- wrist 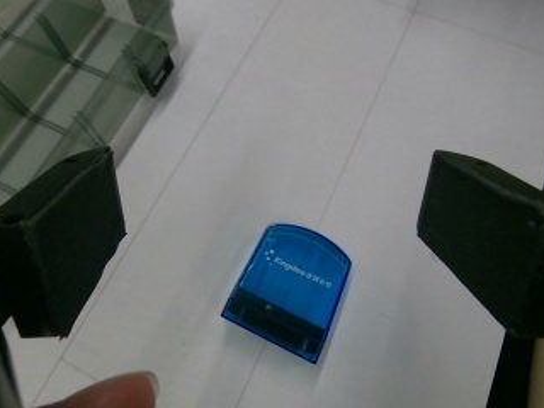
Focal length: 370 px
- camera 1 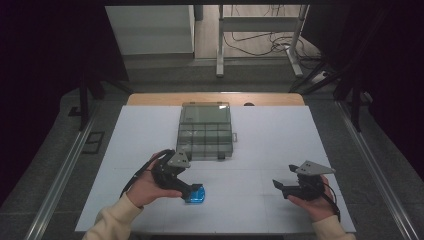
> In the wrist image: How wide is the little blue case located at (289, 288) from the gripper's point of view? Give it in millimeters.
49 mm.
